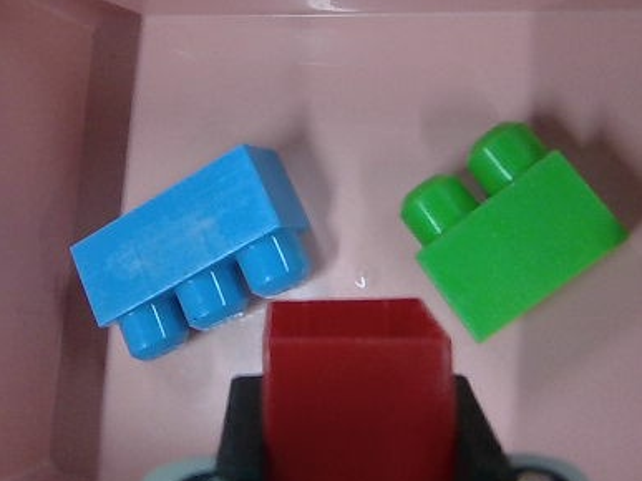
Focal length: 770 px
The move that takes the tool tip to the green brick seen at (x=500, y=252), in its own frame, is 6.0 centimeters right, 0.8 centimeters up and 11.0 centimeters forward.
The gap from the gripper tips to the blue brick seen at (x=176, y=264) is around 16.8 centimeters.
